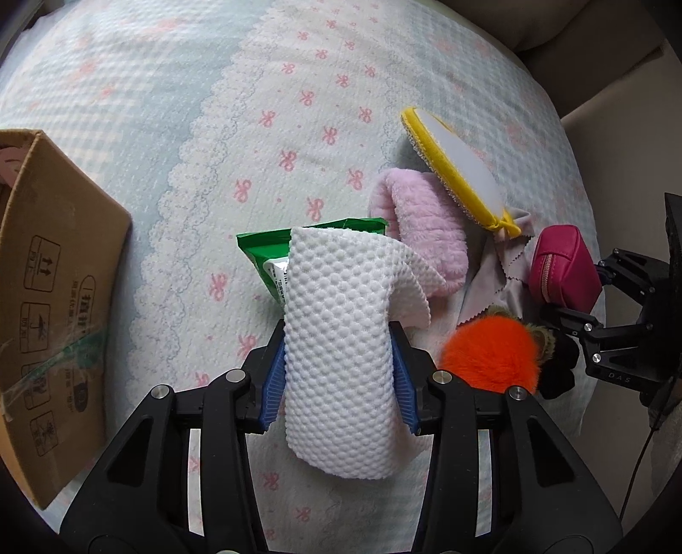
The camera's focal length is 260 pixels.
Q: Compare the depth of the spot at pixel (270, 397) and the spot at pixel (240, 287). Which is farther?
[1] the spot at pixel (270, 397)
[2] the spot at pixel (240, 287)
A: [2] the spot at pixel (240, 287)
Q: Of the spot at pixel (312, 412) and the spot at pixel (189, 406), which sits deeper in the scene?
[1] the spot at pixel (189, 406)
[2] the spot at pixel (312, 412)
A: [2] the spot at pixel (312, 412)
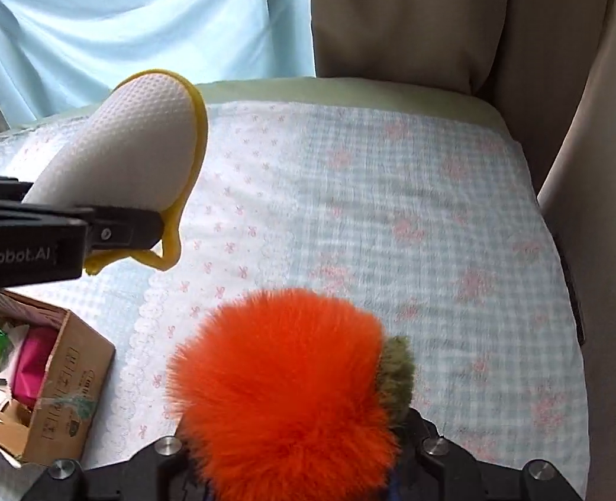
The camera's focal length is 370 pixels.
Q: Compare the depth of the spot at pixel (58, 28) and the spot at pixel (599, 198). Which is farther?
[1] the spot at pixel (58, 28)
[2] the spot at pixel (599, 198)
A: [1] the spot at pixel (58, 28)
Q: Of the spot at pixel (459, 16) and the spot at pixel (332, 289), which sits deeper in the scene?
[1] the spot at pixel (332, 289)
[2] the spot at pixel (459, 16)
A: [2] the spot at pixel (459, 16)
